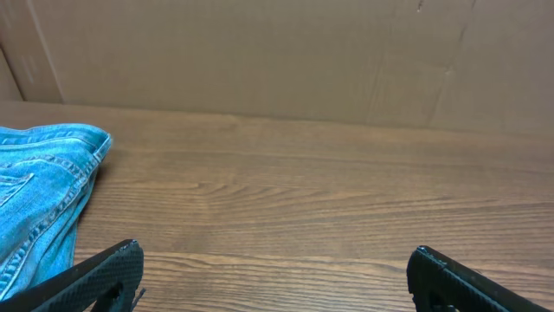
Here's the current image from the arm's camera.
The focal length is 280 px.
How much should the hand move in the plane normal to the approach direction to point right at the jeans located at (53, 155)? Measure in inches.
Go 9.8 inches left and 2.5 inches down.

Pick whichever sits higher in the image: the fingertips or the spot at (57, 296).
The fingertips are higher in the image.

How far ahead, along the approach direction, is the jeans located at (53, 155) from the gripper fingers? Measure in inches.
About 8.2 inches, forward only.

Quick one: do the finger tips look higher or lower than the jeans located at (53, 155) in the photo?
The finger tips are lower in the photo.

